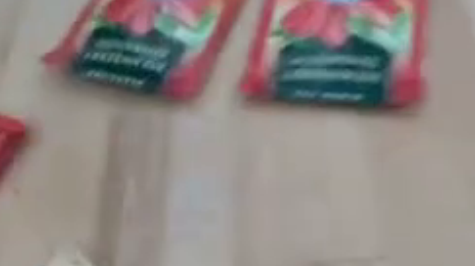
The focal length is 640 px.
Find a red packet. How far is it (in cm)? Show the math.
Position in the image: (343, 22)
Edges: (259, 27), (425, 34)
Size in the image = √((425 − 259)² + (34 − 27)²) = 166 px
Real size ≈ 6.3 cm
Distance from the camera = focal length × real size / size in the image = 640 × 6.3 / 166 = 24.3 cm
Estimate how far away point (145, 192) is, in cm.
21.8
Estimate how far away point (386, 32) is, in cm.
23.5
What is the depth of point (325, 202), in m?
0.206
